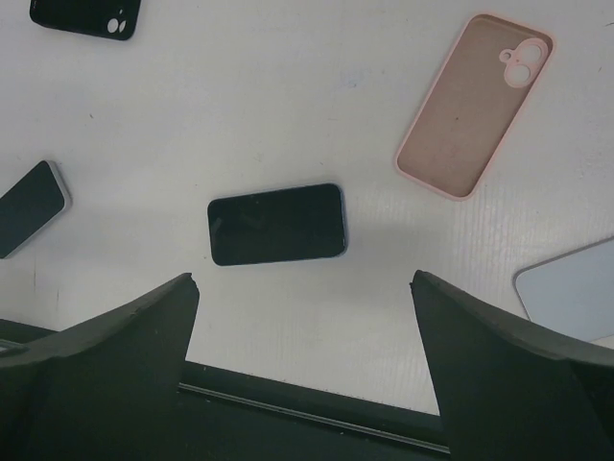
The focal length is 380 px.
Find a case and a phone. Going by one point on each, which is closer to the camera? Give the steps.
Case: pixel (481, 88), depth ≈ 32.0 cm
Phone: pixel (291, 225), depth ≈ 36.9 cm
Compare the depths: 32.0 < 36.9
Answer: case
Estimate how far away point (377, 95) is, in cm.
34.8
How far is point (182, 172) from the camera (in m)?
0.411
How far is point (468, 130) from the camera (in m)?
0.324
